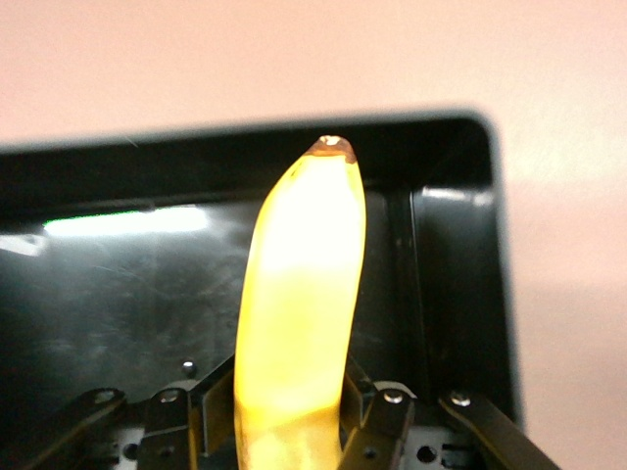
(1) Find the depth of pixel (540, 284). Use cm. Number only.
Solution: 24.7
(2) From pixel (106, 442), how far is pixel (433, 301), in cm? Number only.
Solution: 18.3
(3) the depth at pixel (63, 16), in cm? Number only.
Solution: 25.1
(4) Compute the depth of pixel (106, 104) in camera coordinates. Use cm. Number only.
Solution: 24.8
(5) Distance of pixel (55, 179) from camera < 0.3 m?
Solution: Yes.
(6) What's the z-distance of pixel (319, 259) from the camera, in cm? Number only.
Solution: 10.8
